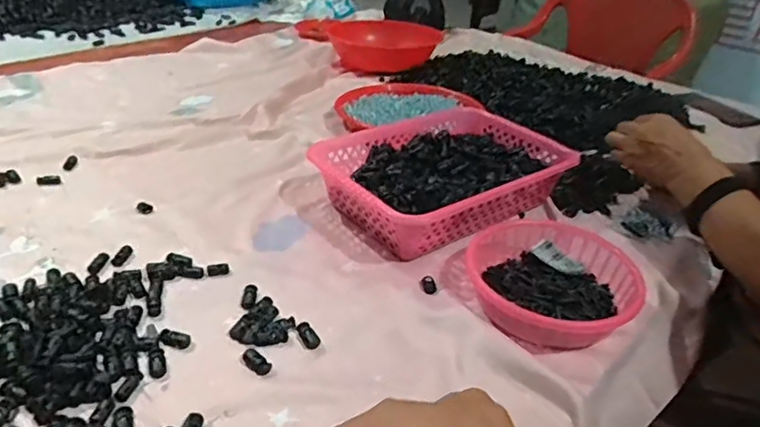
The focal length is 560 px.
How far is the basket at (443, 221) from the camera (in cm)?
74.9
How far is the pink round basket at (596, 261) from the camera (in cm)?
58.0
